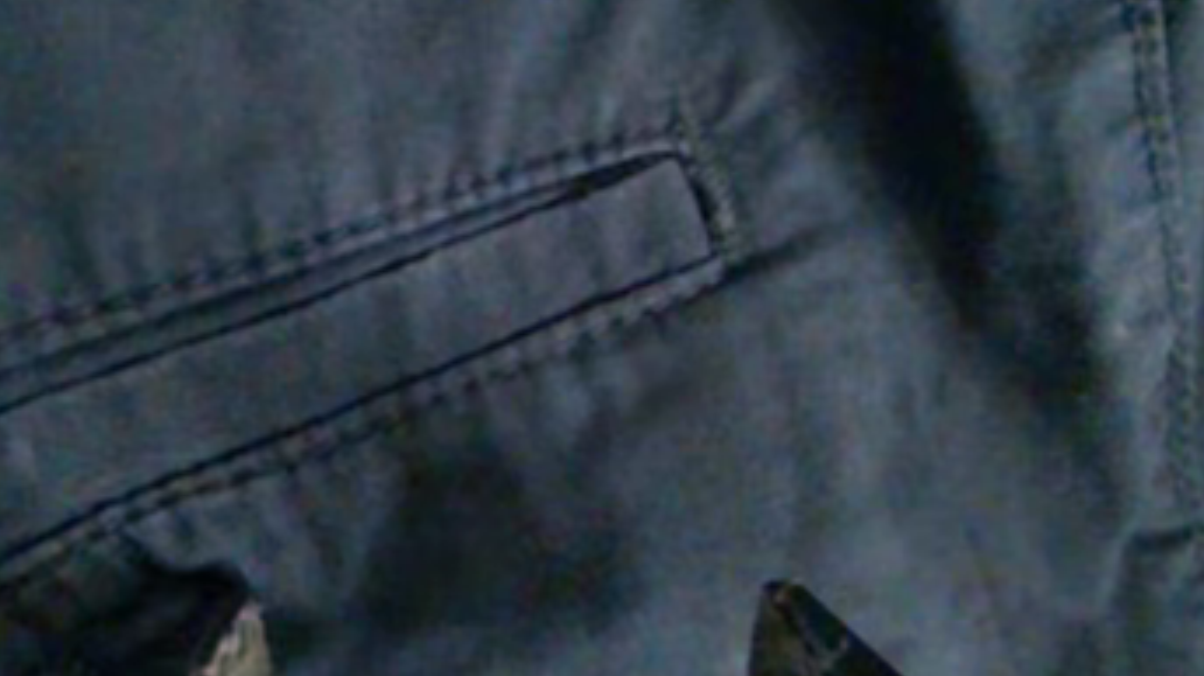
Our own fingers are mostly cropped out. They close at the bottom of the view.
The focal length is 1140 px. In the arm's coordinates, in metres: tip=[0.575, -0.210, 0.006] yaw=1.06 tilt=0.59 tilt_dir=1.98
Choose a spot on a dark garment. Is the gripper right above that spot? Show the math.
Dark garment: pixel (516, 131)
Spot straight below the gripper: (442, 591)
Error right in the picture ≈ 0.007 m
Error up in the picture ≈ 0.044 m
Picture right, in the arm's axes = (cos(yaw), sin(yaw)) = (cos(1.06), sin(1.06)) = (0.489, 0.872)
Picture up, in the arm's axes = (-sin(yaw), cos(yaw)) = (-0.872, 0.489)
Move = error right · picture right + error up · picture up = 0.007 · (0.489, 0.872) + 0.044 · (-0.872, 0.489) = (-0.035, 0.028) m
Goal = tip + move = (0.575, -0.210) + (-0.035, 0.028) = (0.540, -0.182) m
Length of the move = √((-0.035)² + 0.028²) = 0.045 m
Lined up (within 0.02 m)? 0.045 ≥ 0.02, so no
